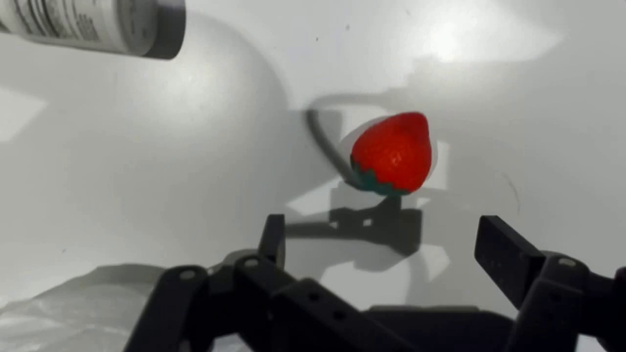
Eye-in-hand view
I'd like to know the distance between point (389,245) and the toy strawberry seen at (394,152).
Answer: about 82 millimeters
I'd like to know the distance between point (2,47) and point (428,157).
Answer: about 266 millimeters
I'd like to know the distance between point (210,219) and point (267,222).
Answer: about 114 millimeters
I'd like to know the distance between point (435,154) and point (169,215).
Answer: about 181 millimeters
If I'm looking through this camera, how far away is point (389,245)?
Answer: about 245 millimeters
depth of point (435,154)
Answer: about 229 millimeters
